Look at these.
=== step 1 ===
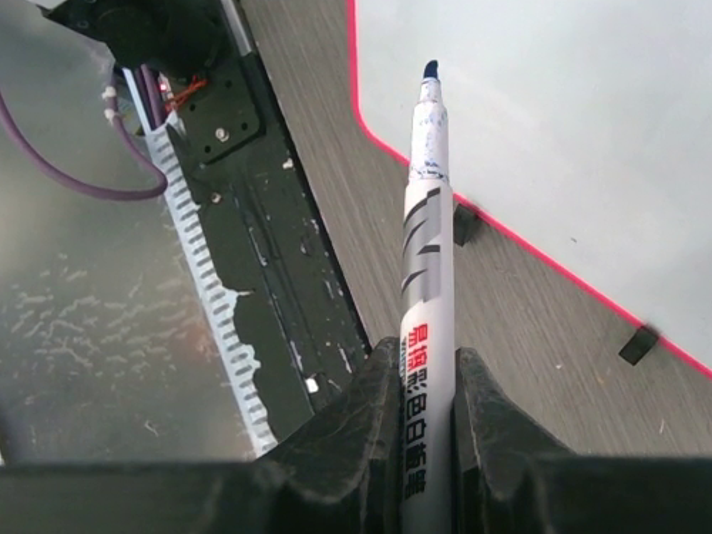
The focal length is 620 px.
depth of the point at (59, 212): 63.0 centimetres
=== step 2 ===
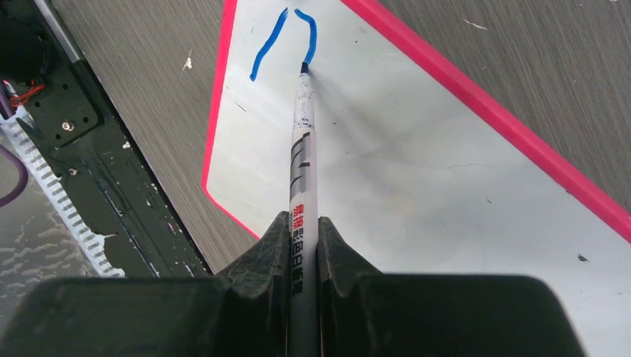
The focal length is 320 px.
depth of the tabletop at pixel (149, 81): 34.8 centimetres
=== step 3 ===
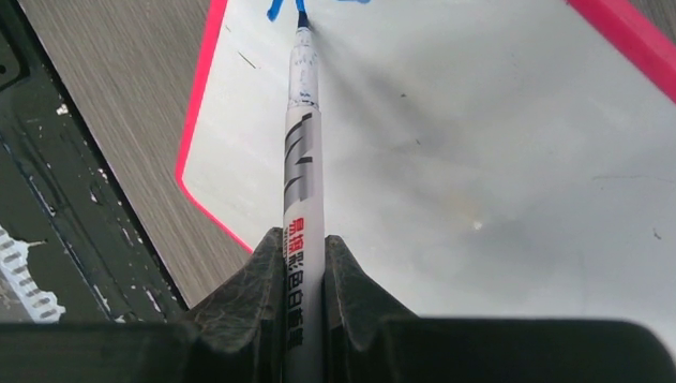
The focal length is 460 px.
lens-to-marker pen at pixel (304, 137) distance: 12.1 centimetres
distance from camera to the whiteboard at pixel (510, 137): 12.9 centimetres
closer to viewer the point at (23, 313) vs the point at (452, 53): the point at (452, 53)
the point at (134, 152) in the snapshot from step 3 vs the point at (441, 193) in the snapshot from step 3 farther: the point at (134, 152) in the snapshot from step 3
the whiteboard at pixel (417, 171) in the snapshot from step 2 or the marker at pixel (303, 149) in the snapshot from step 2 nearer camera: the marker
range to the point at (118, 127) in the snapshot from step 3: 33.8 centimetres
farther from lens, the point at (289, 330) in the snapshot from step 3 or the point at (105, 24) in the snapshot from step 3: the point at (105, 24) in the snapshot from step 3
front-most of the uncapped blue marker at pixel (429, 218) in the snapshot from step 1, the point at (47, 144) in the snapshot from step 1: the uncapped blue marker at pixel (429, 218) in the snapshot from step 1
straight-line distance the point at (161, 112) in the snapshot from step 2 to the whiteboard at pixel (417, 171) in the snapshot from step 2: 30.4 centimetres
